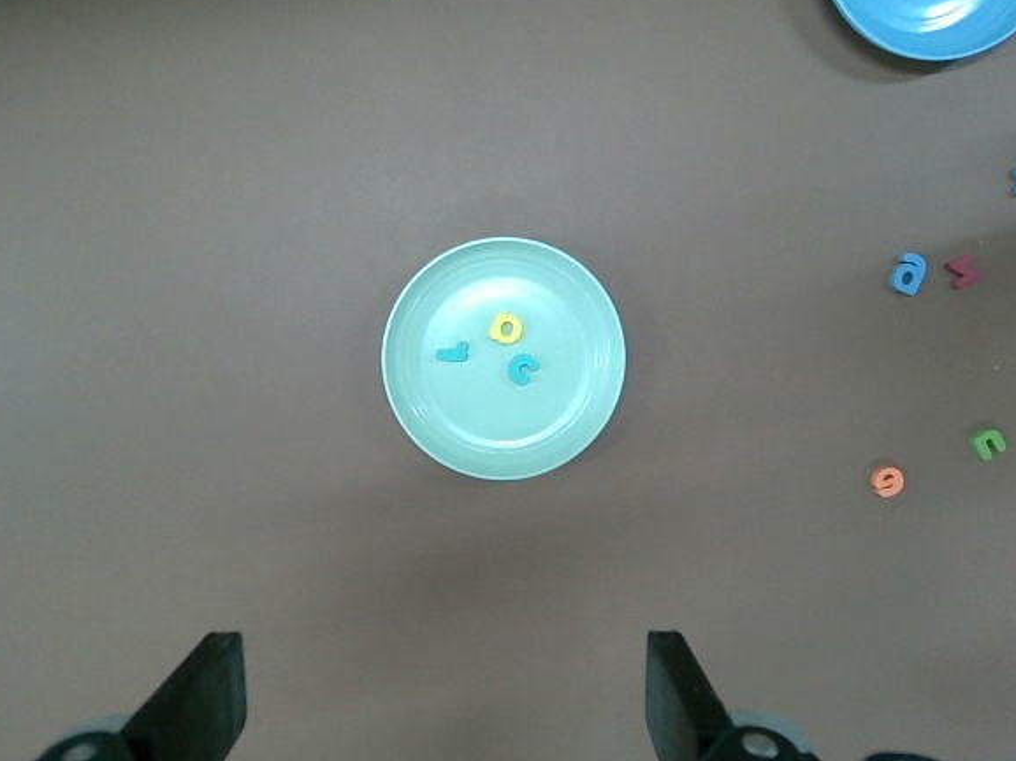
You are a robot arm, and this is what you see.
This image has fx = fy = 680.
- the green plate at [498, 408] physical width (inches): 7.8
